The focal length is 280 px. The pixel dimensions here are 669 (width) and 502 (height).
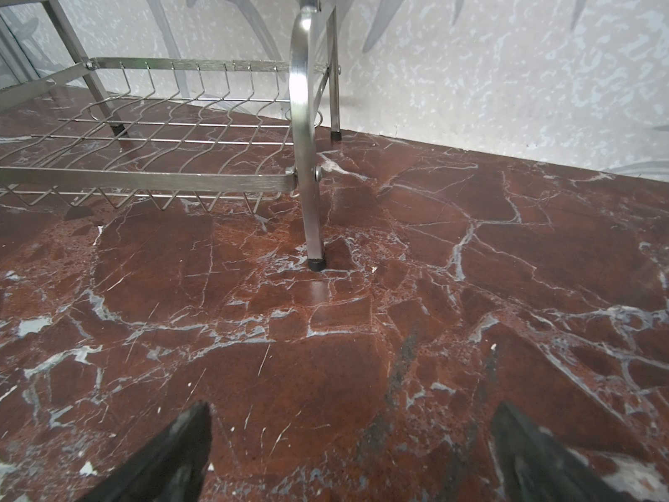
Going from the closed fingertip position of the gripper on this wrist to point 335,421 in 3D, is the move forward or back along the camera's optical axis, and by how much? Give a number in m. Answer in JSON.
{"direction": "forward", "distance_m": 0.070}

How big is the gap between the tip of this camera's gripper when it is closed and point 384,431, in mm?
83

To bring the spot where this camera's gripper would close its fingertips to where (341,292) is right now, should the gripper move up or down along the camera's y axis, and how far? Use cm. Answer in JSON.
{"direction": "up", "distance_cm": 2.0}

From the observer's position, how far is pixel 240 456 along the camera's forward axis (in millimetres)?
154

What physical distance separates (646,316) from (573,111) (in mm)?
262

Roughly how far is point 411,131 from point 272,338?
36.0cm

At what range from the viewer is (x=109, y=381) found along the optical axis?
0.184 meters

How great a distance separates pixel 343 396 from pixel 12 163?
493 millimetres

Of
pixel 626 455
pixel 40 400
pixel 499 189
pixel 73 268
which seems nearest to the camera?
pixel 626 455

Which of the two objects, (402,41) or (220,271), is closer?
(220,271)

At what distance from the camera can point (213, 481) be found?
0.147 m

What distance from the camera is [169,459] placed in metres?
0.074

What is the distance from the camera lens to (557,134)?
0.363 meters

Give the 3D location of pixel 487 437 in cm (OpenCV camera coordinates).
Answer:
(8.7, 9.8, 15.4)

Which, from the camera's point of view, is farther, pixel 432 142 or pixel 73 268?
pixel 432 142

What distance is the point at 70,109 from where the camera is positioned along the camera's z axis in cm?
49.5

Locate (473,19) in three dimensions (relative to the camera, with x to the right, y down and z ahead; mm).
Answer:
(165, -257, 328)

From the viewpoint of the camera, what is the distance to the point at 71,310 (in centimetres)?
22.1

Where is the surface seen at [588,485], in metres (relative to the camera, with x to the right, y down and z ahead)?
(0.054, 0.047, 0.057)

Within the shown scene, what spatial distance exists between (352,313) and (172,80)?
0.553 meters

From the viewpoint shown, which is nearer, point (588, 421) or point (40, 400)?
point (588, 421)

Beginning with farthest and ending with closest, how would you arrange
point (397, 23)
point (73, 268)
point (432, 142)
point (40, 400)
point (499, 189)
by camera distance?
point (432, 142) > point (397, 23) > point (499, 189) > point (73, 268) > point (40, 400)

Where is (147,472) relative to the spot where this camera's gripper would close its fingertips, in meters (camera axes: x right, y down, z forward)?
(-0.047, -0.003, -0.026)

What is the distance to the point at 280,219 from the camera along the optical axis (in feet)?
0.944

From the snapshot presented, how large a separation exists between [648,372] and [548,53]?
0.329 m

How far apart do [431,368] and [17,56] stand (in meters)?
0.941

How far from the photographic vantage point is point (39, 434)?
16.5 centimetres
